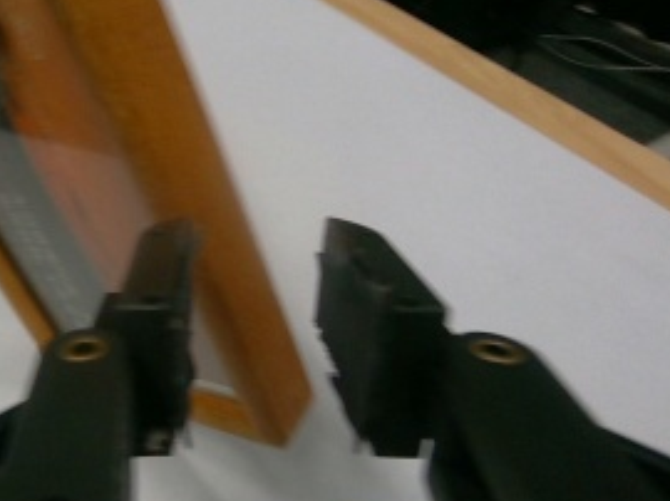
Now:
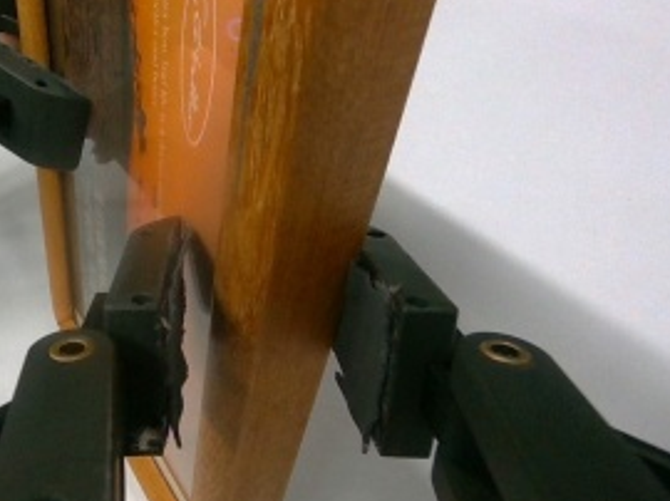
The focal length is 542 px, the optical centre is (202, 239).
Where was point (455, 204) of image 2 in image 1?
[261, 215]
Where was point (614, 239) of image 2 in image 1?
hidden
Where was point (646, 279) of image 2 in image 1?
hidden
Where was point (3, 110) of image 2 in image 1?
moved
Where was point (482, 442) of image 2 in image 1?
on the gripper
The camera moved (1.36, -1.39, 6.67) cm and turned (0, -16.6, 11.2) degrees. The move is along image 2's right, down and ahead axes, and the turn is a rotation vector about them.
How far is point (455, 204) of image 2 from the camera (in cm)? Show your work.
In image 1: (261, 215)
Lens distortion: small
Without the rotation = (261, 215) rotated by (0, 16.6, -11.2) degrees = (422, 185)
Disparity in x = 422 - 455 = -33 px
Pixels from centre = 422 - 202 = 220 px
Depth = (focal length × move right - pixels from centre × move ahead) / disparity = (542 × 1.36 - 220 × 6.67) / (-33) = (737.12 - 1467.4) / (-33) = -730.28 / (-33) = 22.1 cm
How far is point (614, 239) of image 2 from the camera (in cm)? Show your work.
In image 1: hidden, so can't triangulate
Depth by eye ≈ 18.7 cm
